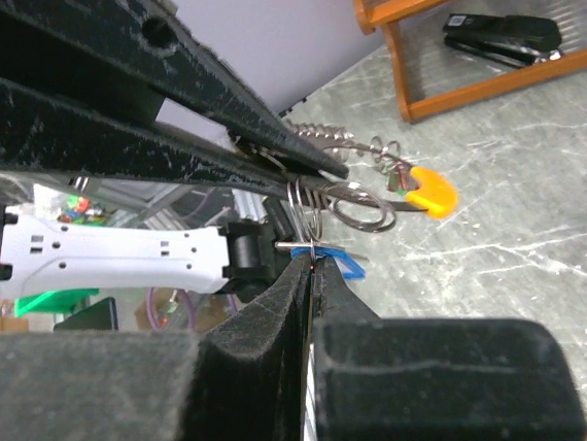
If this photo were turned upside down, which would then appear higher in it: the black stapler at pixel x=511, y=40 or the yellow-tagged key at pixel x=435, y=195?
The yellow-tagged key.

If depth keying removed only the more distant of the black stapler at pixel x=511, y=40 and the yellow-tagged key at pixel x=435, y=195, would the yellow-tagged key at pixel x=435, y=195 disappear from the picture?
No.

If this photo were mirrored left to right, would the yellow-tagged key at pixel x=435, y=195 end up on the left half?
Yes.

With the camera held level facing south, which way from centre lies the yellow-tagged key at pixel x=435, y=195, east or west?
West.

